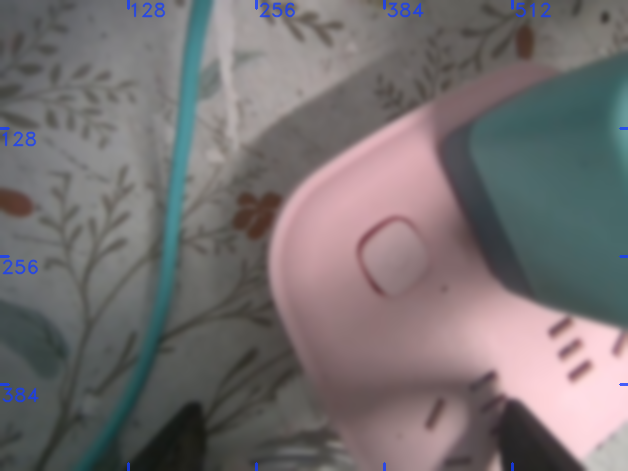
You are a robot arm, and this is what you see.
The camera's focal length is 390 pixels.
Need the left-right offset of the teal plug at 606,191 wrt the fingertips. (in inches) 1.4 in right.
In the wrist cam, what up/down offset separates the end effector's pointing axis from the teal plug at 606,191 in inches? 2.5 in up.
